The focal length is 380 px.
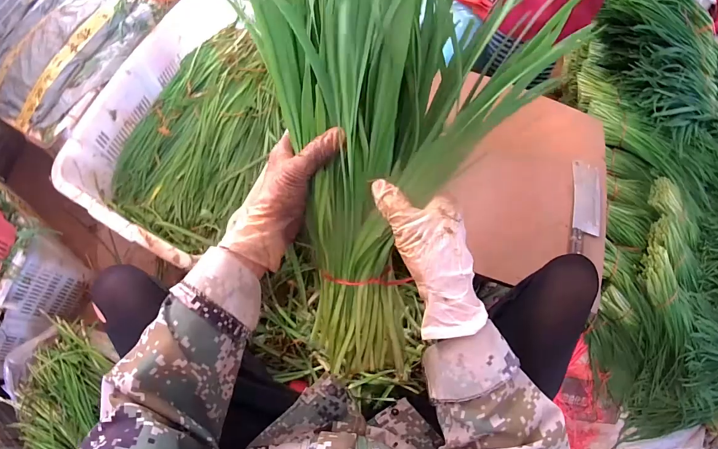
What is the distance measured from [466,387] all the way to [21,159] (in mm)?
1501

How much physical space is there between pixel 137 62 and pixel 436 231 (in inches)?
31.19

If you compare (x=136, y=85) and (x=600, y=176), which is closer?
(x=600, y=176)

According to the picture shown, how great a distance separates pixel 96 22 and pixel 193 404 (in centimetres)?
95.9

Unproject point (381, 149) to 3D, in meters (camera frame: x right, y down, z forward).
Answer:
(0.022, -0.067, 0.337)

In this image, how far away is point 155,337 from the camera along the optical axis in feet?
0.971

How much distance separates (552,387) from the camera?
0.401m

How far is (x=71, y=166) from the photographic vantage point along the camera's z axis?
0.625 metres

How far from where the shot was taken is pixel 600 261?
58.7 cm

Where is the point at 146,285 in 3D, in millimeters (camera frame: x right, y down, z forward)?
(-264, 79, 419)

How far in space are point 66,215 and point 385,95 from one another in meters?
1.120

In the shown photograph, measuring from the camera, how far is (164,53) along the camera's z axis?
30.92 inches

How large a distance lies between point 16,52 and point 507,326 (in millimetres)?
1370

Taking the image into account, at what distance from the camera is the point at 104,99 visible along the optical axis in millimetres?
666

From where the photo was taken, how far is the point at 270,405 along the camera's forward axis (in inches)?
18.24

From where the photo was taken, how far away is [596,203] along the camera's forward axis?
0.636 m

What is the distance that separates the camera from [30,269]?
578 mm

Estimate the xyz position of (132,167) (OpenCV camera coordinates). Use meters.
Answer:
(-0.528, -0.136, 0.770)

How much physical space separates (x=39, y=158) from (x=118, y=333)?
997 mm
